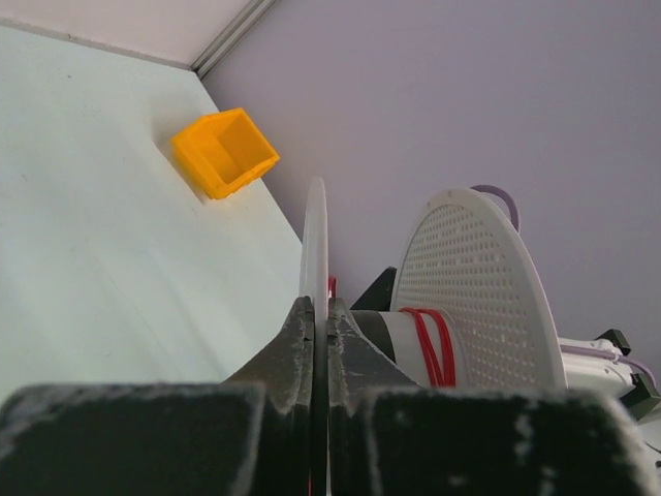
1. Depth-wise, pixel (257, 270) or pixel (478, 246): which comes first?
pixel (478, 246)
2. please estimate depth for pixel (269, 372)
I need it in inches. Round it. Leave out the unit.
3
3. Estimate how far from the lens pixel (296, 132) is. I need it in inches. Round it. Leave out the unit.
37
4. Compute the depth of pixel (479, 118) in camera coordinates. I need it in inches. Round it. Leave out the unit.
31
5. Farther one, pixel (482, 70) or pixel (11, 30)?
pixel (482, 70)
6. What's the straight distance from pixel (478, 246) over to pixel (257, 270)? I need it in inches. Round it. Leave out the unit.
24
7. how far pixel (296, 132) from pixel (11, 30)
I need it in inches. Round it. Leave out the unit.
20
